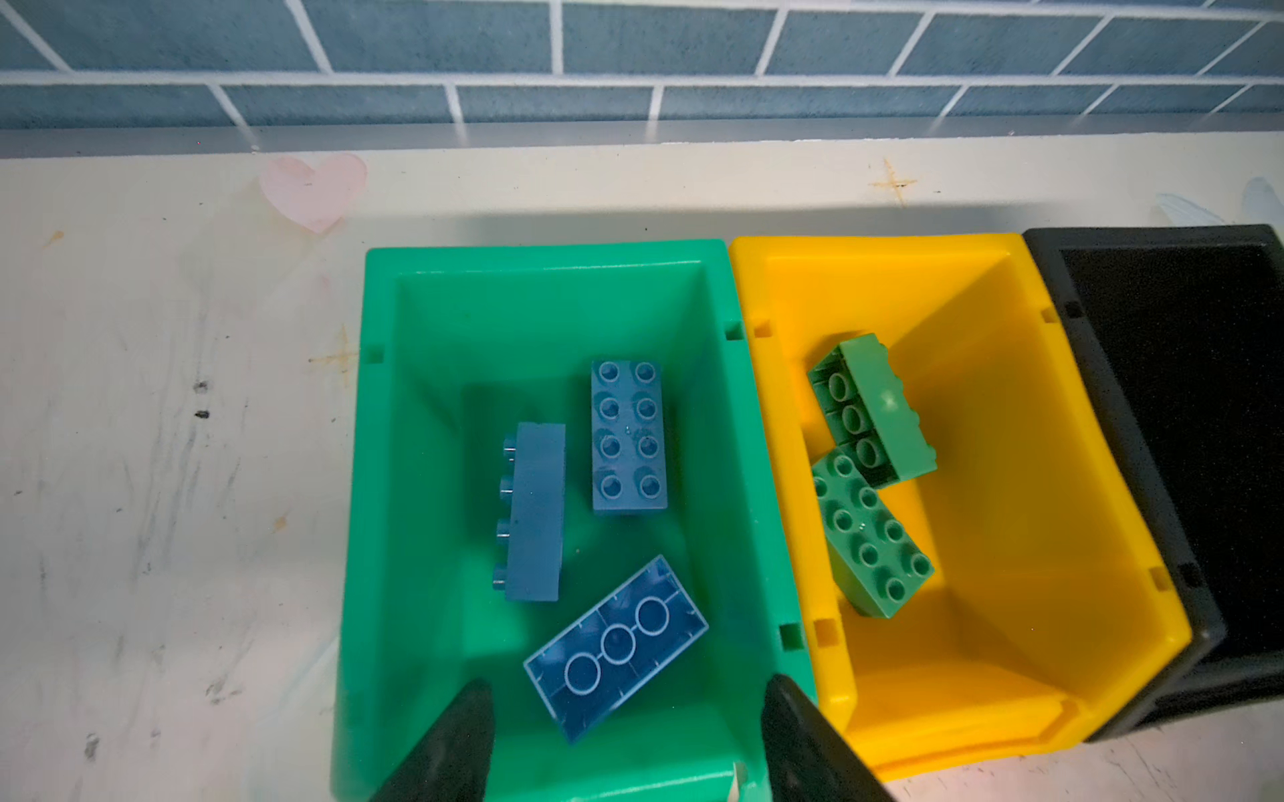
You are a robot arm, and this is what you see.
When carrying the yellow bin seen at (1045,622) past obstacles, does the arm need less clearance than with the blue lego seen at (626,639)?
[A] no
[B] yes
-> A
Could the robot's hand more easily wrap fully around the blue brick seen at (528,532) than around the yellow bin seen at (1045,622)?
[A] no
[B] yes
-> B
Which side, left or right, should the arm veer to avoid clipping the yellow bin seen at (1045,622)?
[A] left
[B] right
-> A
